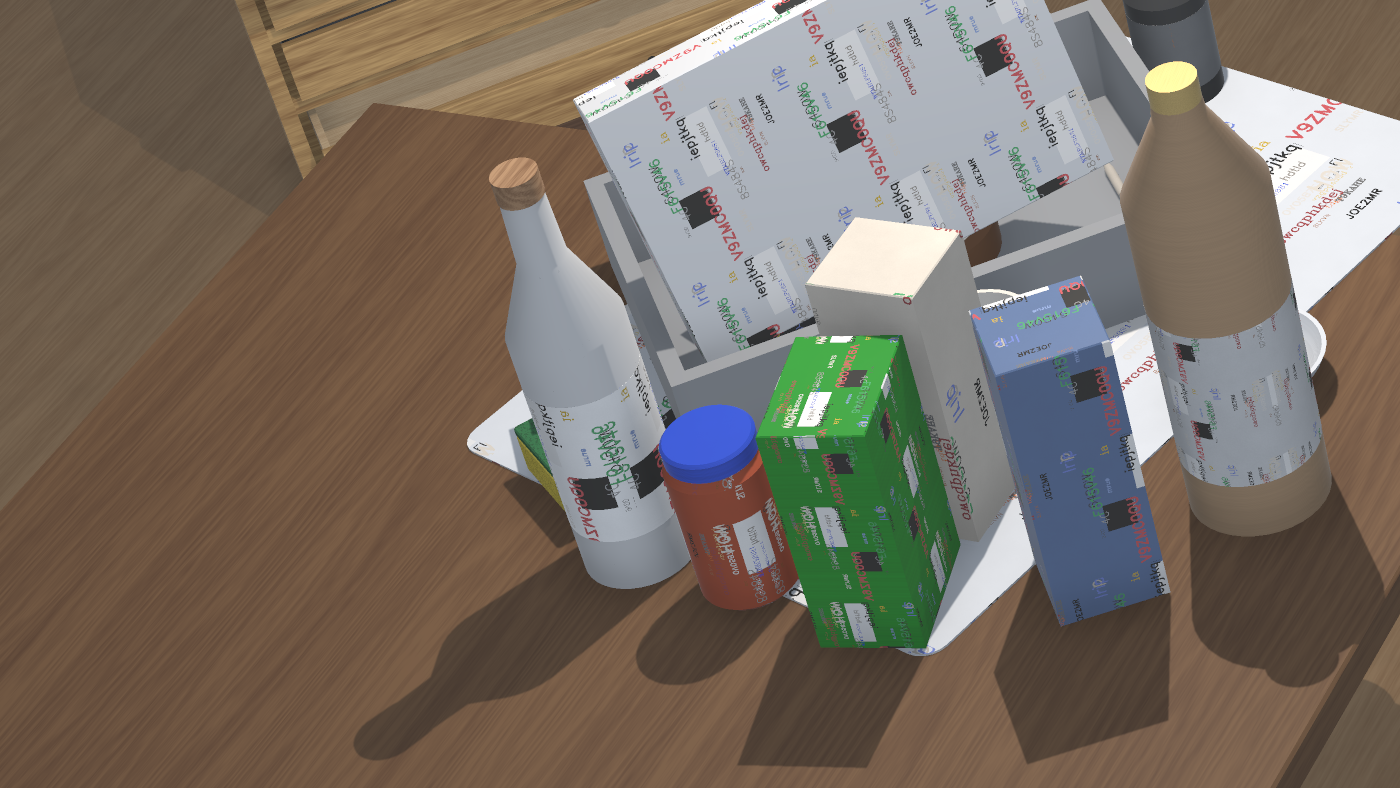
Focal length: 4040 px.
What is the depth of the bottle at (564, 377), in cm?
248.4
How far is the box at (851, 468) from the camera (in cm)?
244.7
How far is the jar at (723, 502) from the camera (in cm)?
252.5
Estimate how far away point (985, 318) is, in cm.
234.6
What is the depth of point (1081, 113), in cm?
260.8
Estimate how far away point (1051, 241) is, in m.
2.59
